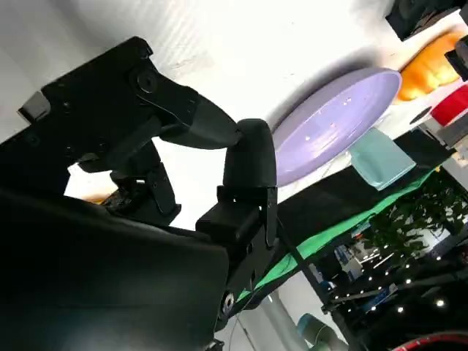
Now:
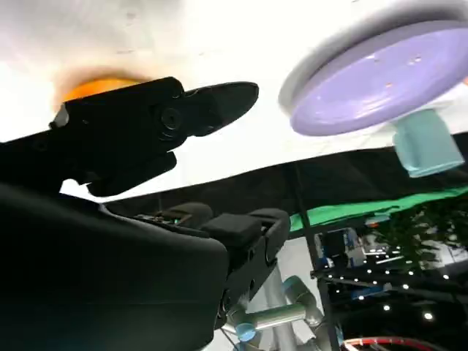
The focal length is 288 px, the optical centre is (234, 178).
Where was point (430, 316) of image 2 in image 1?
[442, 303]
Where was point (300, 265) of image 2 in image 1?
[306, 299]
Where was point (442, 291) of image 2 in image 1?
[441, 274]
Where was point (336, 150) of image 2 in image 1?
[304, 185]
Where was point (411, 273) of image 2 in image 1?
[408, 266]
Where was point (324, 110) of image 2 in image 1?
[285, 161]
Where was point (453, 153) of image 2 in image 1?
[405, 159]
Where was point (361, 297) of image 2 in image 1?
[373, 308]
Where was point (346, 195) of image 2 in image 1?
[326, 220]
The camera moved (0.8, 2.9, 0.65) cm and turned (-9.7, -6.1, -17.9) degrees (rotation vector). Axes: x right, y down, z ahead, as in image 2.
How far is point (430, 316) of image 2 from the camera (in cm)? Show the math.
Match in image 1: (442, 303)
Lens distortion: small
With the camera's turn undone = (442, 303) rotated by (9.7, 6.1, 17.9) degrees = (431, 317)
Shift in x = 431 − 430 = 1 px, too small to triangulate
Depth by eye ≈ 425.1 cm
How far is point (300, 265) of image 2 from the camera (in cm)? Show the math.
Match in image 1: (306, 299)
Lens distortion: small
With the camera's turn undone = (306, 299) rotated by (9.7, 6.1, 17.9) degrees = (301, 268)
Shift in y = 268 − 265 = 3 px, too small to triangulate
Depth by eye ≈ 177.6 cm
